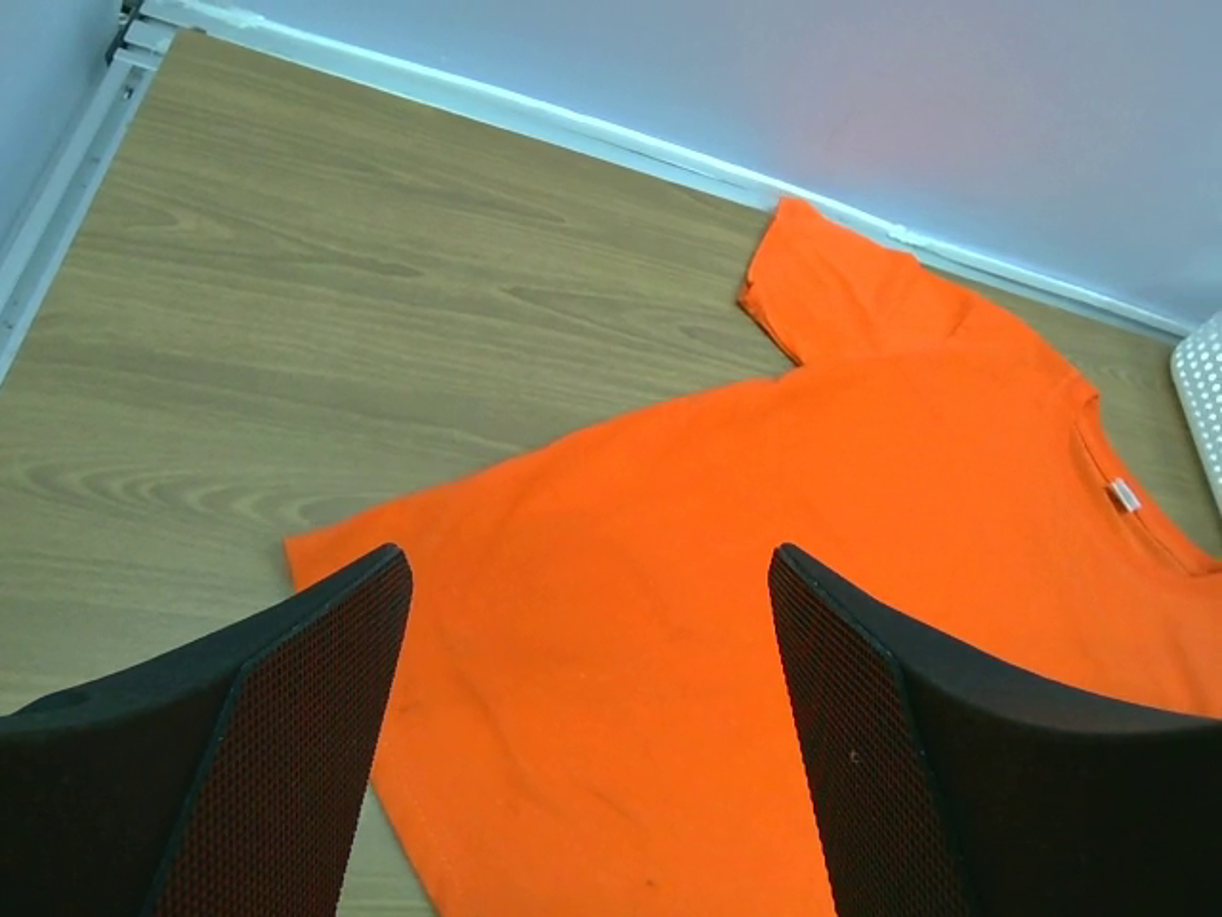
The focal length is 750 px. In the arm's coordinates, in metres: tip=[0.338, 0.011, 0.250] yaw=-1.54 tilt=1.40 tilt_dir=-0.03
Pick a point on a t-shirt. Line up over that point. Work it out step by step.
T-shirt: at (587, 753)
Where the gripper would land: (433, 736)
Error right in the image ≈ 0.075 m
Error up in the image ≈ -0.004 m
Image right, in the arm's axes = (cos(yaw), sin(yaw)) = (cos(-1.54), sin(-1.54)) = (0.031, -1.000)
Image up, in the arm's axes = (-sin(yaw), cos(yaw)) = (1.000, 0.031)
Move = error right * image right + error up * image up = 0.075 * (0.031, -1.000) + (-0.004) * (1.000, 0.031) = (-0.002, -0.075) m
New position = tip + move = (0.338, 0.011) + (-0.002, -0.075) = (0.336, -0.064) m
Distance to move = sqrt((-0.002)^2 + (-0.075)^2) = 0.075 m
Lined up already (within 0.02 m)? 0.075 >= 0.02, so no
